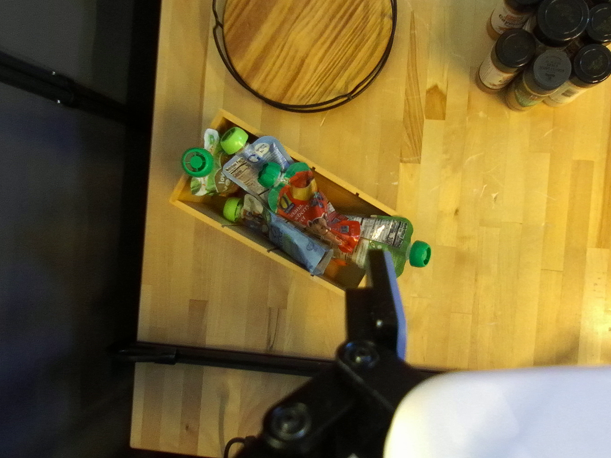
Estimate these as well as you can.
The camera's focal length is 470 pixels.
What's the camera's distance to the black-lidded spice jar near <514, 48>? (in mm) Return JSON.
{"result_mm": 521}
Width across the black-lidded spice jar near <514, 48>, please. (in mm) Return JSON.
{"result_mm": 40}
